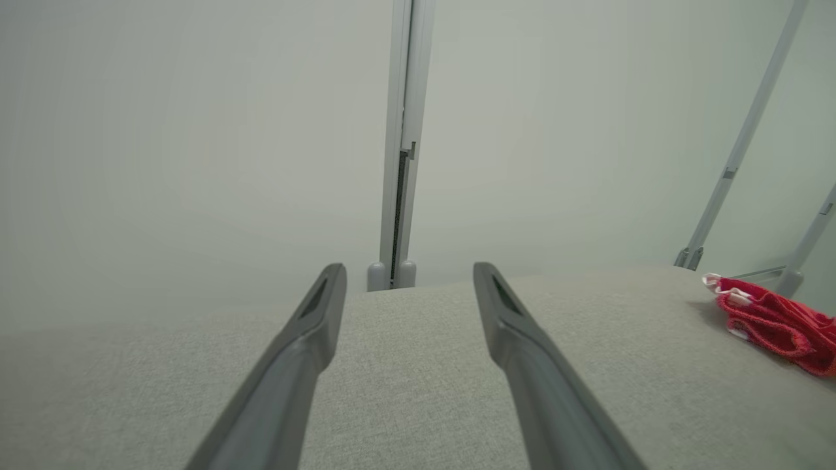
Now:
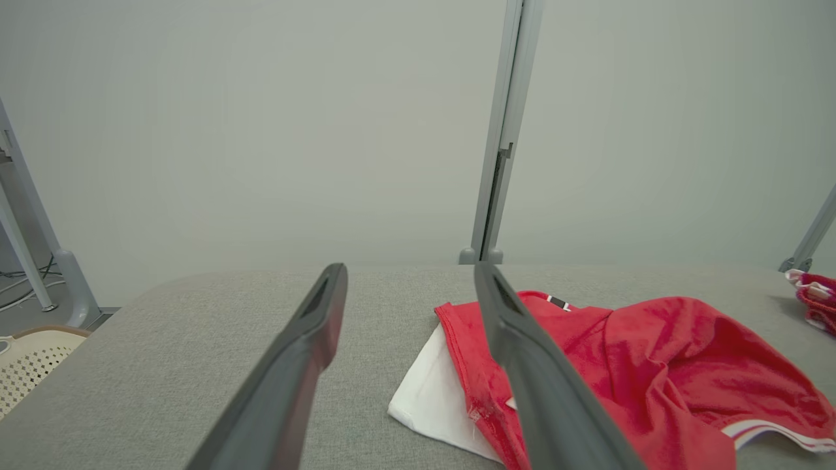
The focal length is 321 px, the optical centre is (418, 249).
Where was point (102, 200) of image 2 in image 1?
out of view
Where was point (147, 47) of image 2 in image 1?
out of view
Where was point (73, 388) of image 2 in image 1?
out of view
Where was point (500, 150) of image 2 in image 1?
[403, 151]
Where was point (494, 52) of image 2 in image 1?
[385, 35]
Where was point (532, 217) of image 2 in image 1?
[444, 224]
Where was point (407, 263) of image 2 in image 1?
[304, 287]
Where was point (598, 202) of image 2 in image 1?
[511, 205]
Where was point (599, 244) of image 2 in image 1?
[514, 248]
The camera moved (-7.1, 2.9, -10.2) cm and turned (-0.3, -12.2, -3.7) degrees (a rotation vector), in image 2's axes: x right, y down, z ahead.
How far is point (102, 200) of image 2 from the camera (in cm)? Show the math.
Same point in image 1: out of view, so can't triangulate
Depth by eye ≈ 65.6 cm
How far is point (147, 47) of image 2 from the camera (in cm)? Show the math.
Same point in image 1: out of view, so can't triangulate
Depth by eye ≈ 55.0 cm
